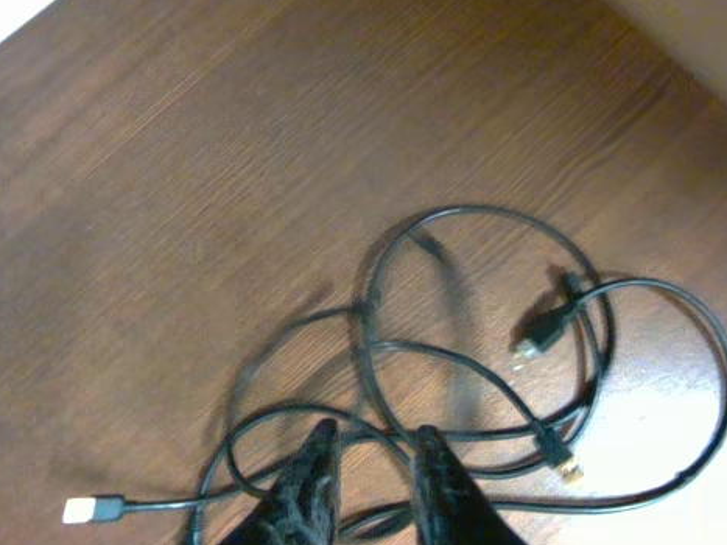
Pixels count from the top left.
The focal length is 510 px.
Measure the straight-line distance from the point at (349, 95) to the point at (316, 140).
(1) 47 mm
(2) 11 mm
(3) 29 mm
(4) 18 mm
1

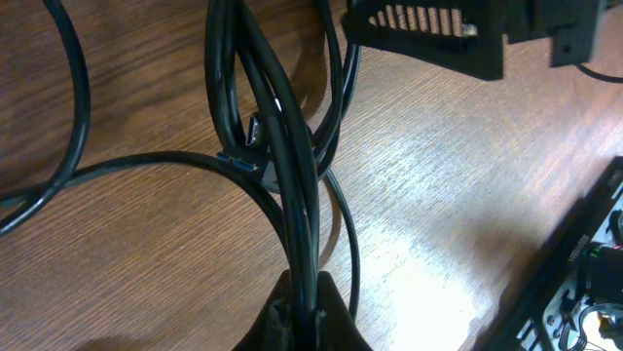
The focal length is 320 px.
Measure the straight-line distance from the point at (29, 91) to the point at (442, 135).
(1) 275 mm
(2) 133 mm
1

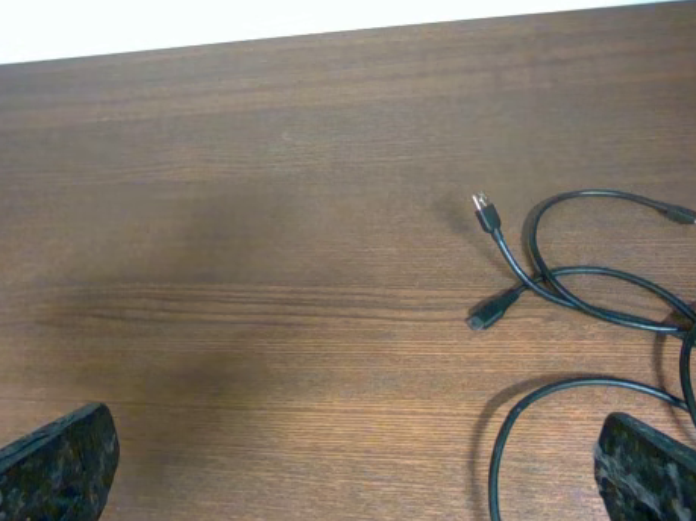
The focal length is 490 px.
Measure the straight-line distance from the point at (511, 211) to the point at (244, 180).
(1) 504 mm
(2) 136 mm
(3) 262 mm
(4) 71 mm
3

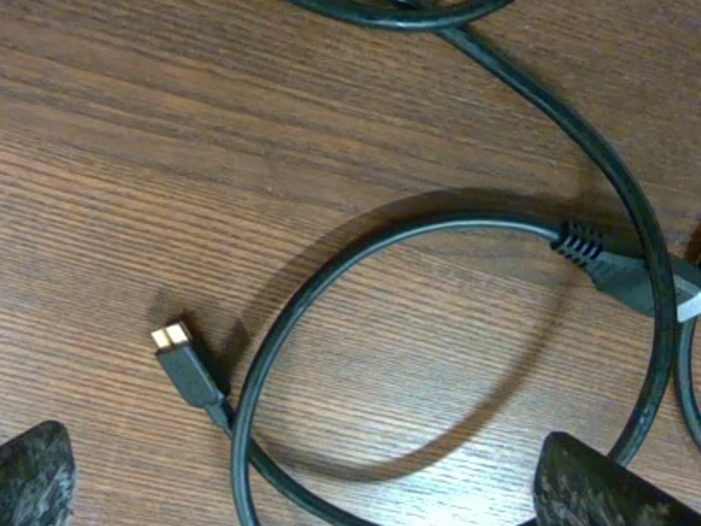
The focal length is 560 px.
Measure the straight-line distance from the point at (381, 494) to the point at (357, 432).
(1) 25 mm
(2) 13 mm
1

